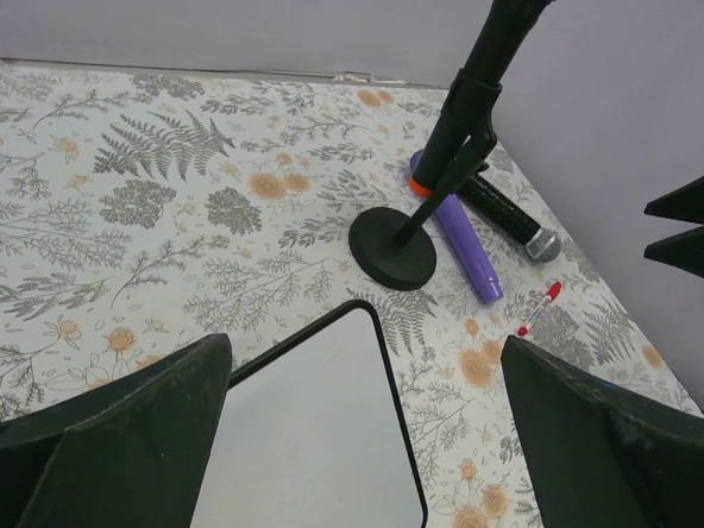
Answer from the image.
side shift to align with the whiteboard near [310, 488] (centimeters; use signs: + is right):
-3.5
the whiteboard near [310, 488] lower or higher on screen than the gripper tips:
lower
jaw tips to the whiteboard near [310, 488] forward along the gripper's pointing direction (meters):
0.006
